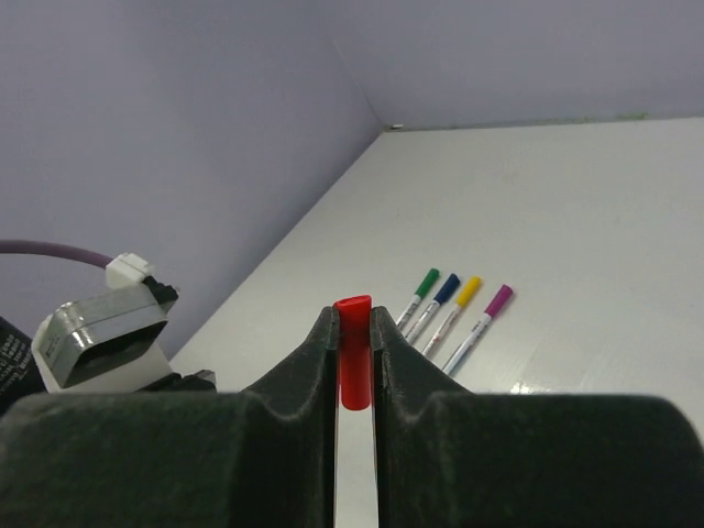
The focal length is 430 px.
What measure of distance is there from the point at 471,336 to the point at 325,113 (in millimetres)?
593

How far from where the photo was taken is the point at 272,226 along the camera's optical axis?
84.1 cm

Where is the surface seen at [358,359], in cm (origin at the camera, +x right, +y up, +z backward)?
(0.0, -3.0, -14.8)

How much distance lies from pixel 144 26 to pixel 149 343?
24.72 inches

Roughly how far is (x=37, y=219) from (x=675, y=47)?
85.1 cm

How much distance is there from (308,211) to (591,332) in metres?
0.580

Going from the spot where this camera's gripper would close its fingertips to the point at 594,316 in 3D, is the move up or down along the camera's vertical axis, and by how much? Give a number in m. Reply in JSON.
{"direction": "down", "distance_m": 0.027}

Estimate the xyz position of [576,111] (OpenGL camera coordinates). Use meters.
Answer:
(0.318, 0.231, -0.625)

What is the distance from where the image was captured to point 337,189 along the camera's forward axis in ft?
2.768

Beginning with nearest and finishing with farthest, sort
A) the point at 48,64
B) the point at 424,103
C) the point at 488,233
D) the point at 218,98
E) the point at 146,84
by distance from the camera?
the point at 488,233
the point at 48,64
the point at 146,84
the point at 218,98
the point at 424,103

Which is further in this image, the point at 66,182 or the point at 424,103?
the point at 424,103

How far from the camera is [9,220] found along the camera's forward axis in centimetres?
59.0

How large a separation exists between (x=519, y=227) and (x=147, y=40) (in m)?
0.608

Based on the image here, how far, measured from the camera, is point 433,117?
32.80 inches

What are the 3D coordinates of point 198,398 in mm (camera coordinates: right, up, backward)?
(-13, -11, -35)

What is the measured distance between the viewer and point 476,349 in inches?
17.29

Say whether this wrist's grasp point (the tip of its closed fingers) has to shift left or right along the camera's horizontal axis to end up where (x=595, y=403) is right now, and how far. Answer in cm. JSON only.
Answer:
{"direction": "right", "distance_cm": 2.0}

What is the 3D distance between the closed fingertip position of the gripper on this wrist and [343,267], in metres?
0.507

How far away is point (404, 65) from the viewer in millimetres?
782

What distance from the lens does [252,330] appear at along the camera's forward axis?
673 mm

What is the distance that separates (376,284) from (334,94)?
0.471m

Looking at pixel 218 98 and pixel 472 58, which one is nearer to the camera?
pixel 472 58

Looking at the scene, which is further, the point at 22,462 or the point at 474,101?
the point at 474,101

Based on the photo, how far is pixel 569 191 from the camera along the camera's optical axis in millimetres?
520

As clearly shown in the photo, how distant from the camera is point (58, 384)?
188 millimetres

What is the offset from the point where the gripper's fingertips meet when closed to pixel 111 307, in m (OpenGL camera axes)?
(-0.106, 0.000, -0.036)

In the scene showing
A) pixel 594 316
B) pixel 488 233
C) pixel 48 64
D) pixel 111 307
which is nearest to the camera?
pixel 111 307
